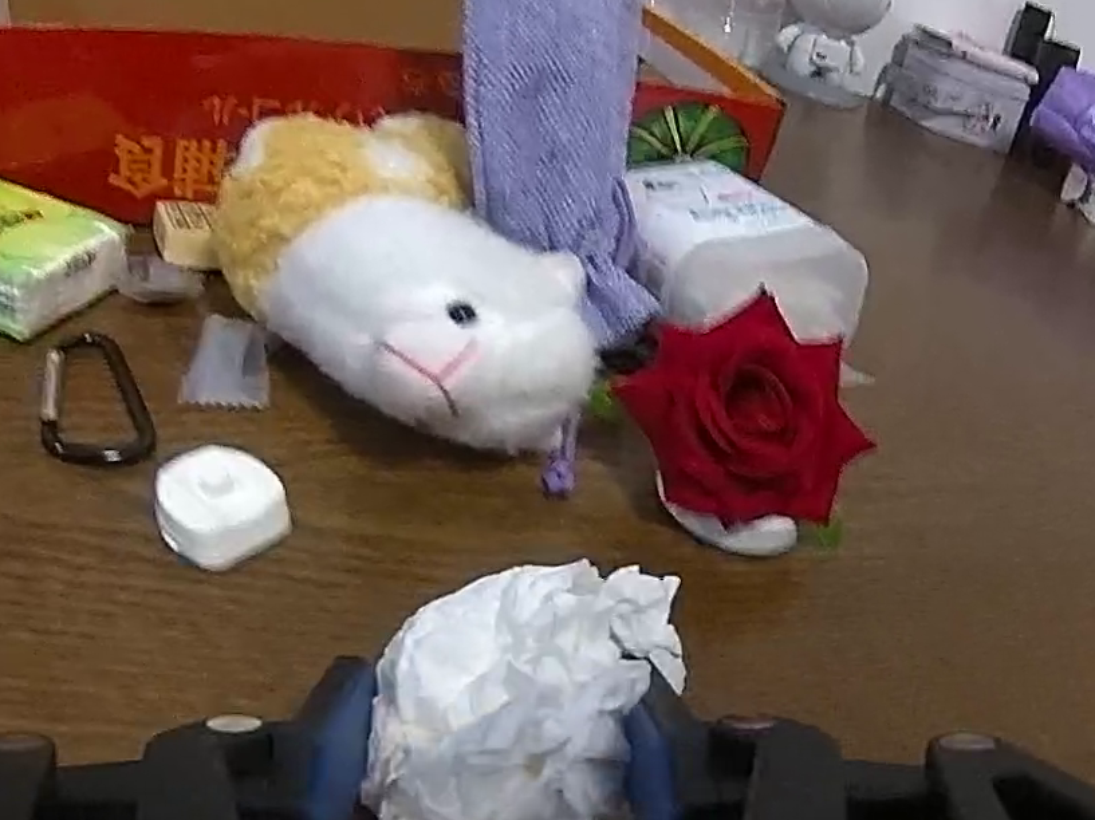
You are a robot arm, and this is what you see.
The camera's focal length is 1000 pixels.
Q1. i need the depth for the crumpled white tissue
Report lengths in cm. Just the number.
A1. 12.8

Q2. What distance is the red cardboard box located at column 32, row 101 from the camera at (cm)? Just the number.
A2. 28.5

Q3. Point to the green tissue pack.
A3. column 6, row 255

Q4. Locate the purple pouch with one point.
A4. column 548, row 74

